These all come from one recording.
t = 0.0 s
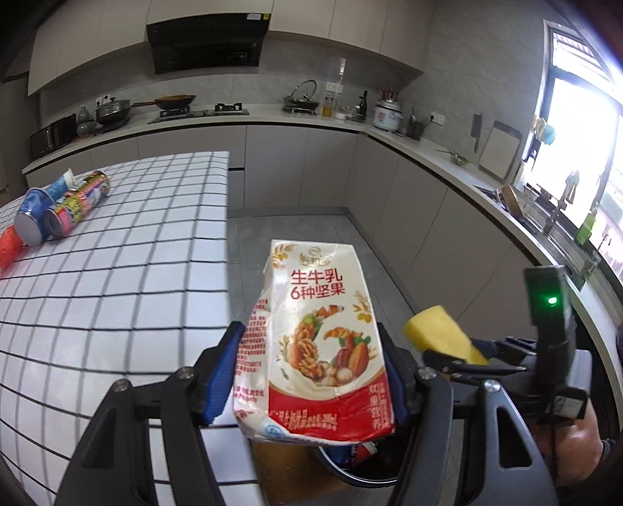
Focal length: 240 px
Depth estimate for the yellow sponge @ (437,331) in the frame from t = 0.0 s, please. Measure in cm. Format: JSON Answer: {"value_cm": 19.1}
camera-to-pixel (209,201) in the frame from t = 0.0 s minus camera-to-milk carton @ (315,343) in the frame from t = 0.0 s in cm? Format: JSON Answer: {"value_cm": 20.7}
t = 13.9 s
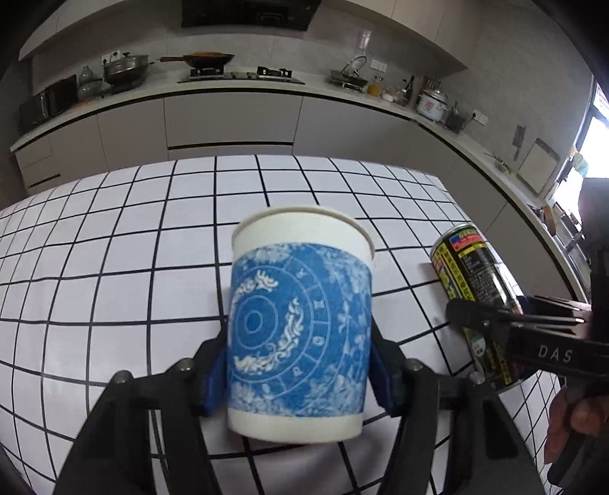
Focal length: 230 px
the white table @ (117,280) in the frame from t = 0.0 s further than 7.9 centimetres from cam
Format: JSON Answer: {"value": true}
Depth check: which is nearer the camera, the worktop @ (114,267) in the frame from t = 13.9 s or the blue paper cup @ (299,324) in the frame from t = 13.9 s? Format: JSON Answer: {"value": "blue paper cup"}
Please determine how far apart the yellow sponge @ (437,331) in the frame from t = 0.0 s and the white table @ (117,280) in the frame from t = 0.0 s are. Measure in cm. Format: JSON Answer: {"value_cm": 30.6}
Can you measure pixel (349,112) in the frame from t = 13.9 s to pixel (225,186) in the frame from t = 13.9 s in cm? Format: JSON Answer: {"value_cm": 134.0}
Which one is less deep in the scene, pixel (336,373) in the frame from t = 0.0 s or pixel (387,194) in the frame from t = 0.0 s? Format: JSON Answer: {"value": "pixel (336,373) in the frame from t = 0.0 s"}
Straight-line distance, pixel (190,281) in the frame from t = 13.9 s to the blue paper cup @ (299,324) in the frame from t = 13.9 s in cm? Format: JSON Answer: {"value_cm": 9.1}
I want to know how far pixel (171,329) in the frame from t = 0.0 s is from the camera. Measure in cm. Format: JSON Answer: {"value_cm": 15.4}
